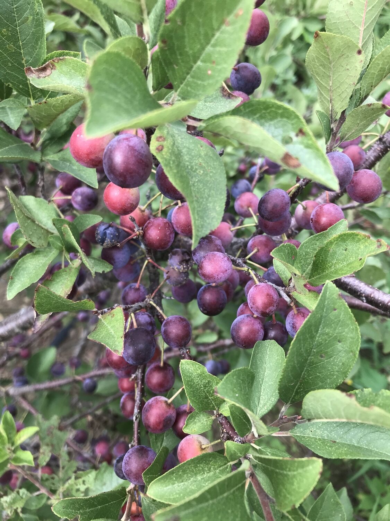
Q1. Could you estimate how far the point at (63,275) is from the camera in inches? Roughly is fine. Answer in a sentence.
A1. The depth is 10 in.

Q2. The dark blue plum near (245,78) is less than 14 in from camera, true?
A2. yes

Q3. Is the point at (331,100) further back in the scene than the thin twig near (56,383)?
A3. no

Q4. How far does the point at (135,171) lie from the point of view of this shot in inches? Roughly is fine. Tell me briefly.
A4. Around 7 in.

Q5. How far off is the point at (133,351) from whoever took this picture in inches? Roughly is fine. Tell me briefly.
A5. Approximately 9 in.

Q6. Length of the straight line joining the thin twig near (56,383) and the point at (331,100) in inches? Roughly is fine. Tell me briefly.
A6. Around 13 in.

